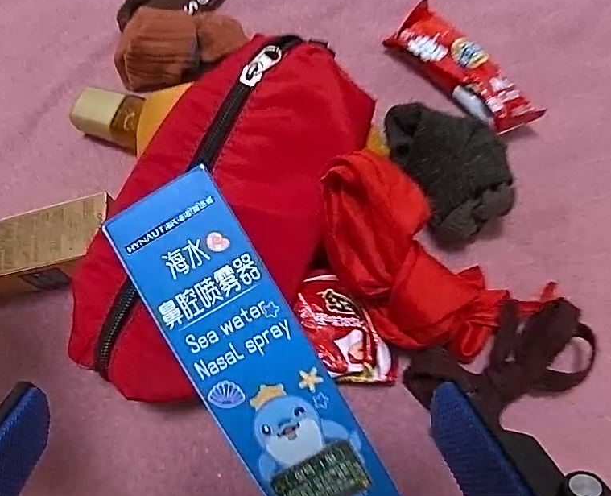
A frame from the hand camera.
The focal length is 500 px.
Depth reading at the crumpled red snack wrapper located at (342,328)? Approx. 227 mm.
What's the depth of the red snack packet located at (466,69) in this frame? Approx. 274 mm.
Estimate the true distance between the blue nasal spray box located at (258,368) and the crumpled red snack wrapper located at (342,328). Approx. 61 mm.
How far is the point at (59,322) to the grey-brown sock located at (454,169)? Approx. 233 mm.
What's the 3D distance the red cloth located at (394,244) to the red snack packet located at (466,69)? Approx. 140 mm.
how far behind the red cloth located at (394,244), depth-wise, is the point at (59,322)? Approx. 56 mm.
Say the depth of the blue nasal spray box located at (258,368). Approx. 177 mm.
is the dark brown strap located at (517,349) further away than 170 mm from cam Yes.
